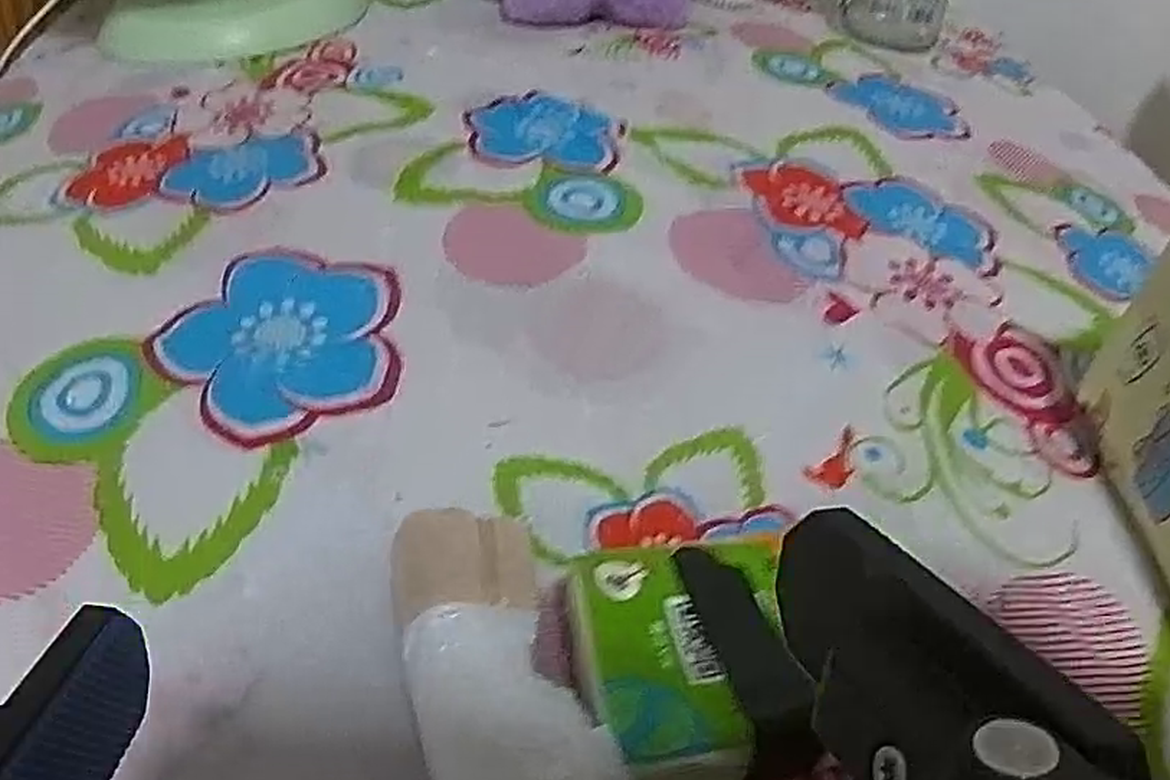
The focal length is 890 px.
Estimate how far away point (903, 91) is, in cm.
48.1
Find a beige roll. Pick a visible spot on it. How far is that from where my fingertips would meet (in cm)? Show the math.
Where the fingertips would meet: at (502, 594), depth ≈ 13.1 cm
Beige roll: at (454, 564), depth ≈ 19.6 cm
Ahead = object depth − fingertip depth = 19.6 − 13.1 = 6.5 cm
Right of the fingertips ≈ -1.1 cm
Down from the fingertips ≈ 1.0 cm
Straight-line distance = √(ahead² + right² + down²) = √(6.5² + (-1.1)² + 1.0²) = 6.7 cm
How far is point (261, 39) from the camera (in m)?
0.475
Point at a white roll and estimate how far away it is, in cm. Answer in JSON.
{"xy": [518, 763], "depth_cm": 15.8}
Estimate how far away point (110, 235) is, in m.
0.326
